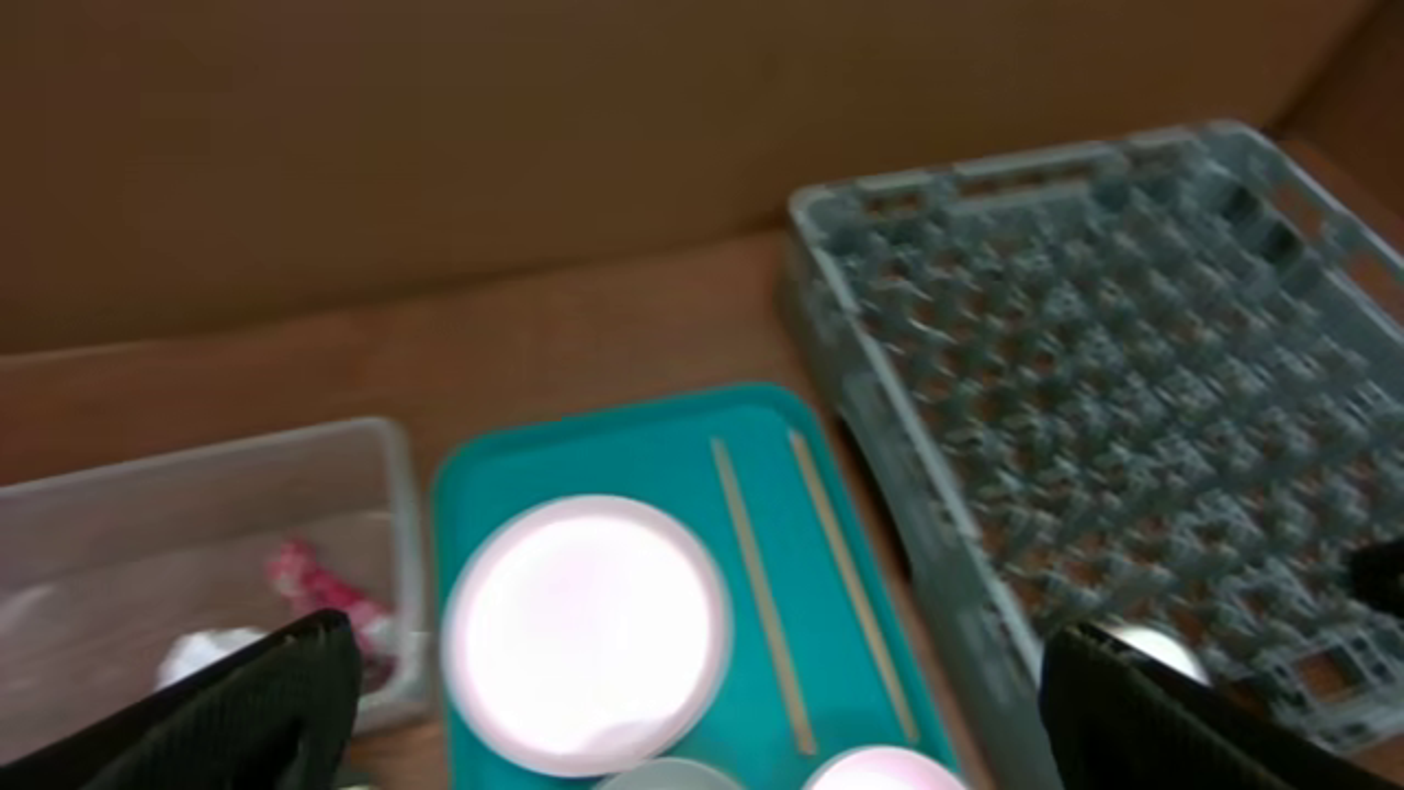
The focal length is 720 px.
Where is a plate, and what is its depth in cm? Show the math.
Position in the image: (586, 613)
Edges: (442, 636), (729, 636)
Size in pixels = 729 − 442 = 287 px
Actual size ≈ 18.8 cm
Distance from the camera = focal length × actual size ÷ size in pixels = 720 × 18.8 ÷ 287 = 47.2 cm
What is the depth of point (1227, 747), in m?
0.063
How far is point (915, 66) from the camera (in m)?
0.606
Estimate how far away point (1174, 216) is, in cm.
70.4
